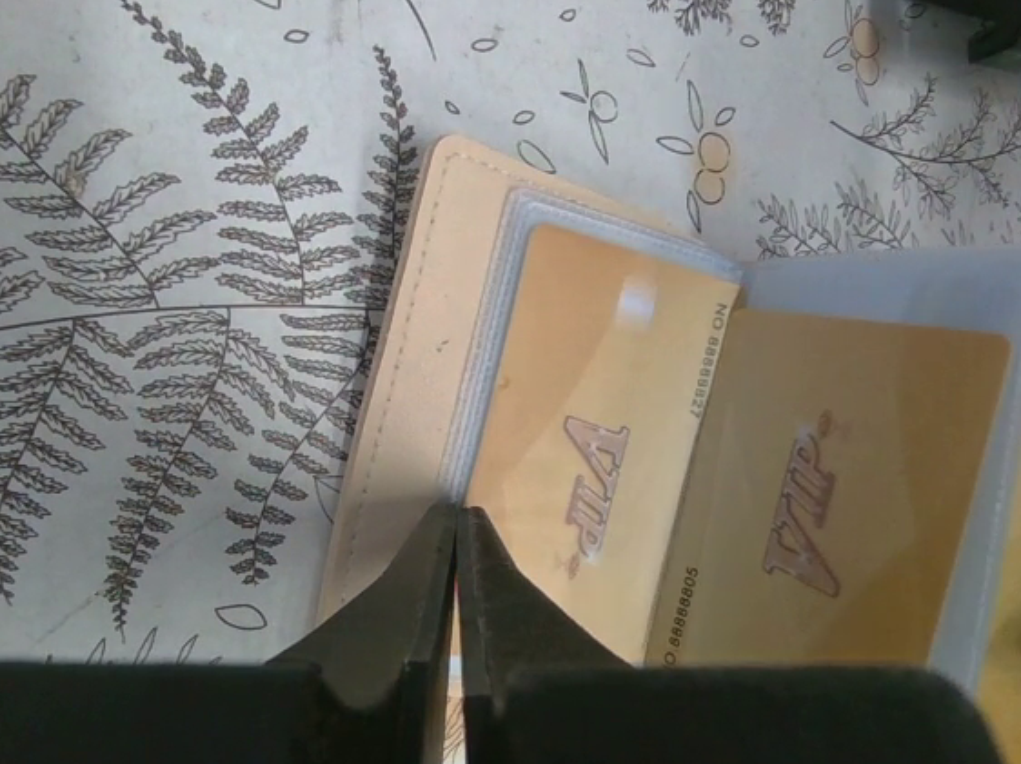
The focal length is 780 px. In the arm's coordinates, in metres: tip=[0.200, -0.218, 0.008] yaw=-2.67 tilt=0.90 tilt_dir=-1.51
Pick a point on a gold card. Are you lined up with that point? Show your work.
Gold card: at (616, 325)
Spot straight below the gripper: (443, 517)
Offset right in the picture ≈ 0.034 m
Offset up in the picture ≈ 0.038 m
Picture right, in the arm's axes = (cos(yaw), sin(yaw)) = (cos(-2.67), sin(-2.67)) = (-0.891, -0.454)
Picture up, in the arm's axes = (-sin(yaw), cos(yaw)) = (0.454, -0.891)
Move = offset right × picture right + offset up × picture up = 0.034 × (-0.891, -0.454) + 0.038 × (0.454, -0.891) = (-0.013, -0.049) m
New position = tip + move = (0.200, -0.218) + (-0.013, -0.049) = (0.187, -0.267) m
Distance to move = √((-0.013)² + (-0.049)²) = 0.051 m
Lined up (within 0.02 m)? 0.051 ≥ 0.02, so no
